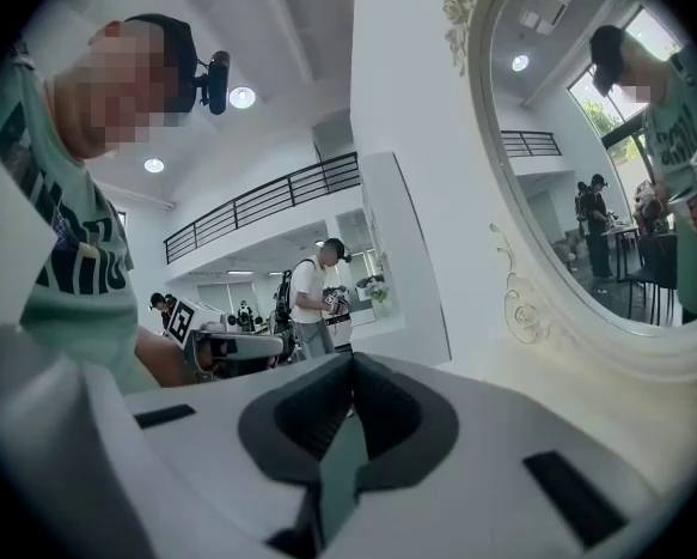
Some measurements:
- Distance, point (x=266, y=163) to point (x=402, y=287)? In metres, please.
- 4.219 metres.
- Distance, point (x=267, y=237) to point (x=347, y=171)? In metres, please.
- 2.141 metres.
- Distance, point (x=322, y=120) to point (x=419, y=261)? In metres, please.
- 4.296 metres.
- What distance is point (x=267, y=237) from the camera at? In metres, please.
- 3.554 metres.
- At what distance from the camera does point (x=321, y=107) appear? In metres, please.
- 3.044 metres.
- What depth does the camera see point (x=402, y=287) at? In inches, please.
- 42.1 inches.
